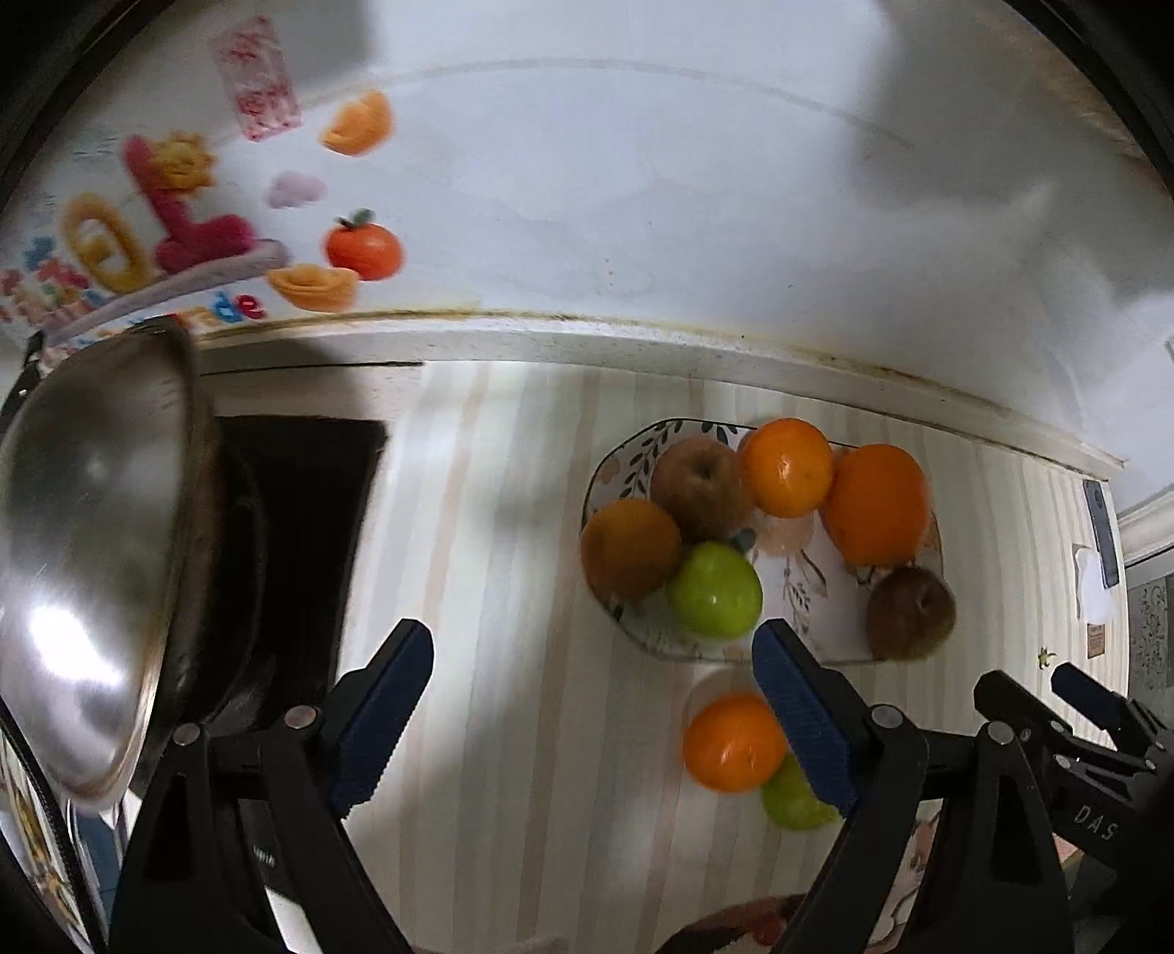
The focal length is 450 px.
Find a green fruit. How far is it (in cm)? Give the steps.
Position in the image: (715, 591)
Edge pixels: (694, 631), (742, 557)
Apparent size = sqrt((742 - 694)**2 + (631 - 557)**2) = 88 px
Actual size ~ 4.9 cm
Depth = focal length * actual size / apparent size = 450 * 4.9 / 88 = 25.1 cm
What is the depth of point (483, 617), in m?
0.277
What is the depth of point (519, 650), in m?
0.271
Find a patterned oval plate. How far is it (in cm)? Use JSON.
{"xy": [808, 588], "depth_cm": 28.2}
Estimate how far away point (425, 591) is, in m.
0.281
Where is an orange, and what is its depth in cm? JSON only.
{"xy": [874, 511], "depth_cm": 24.1}
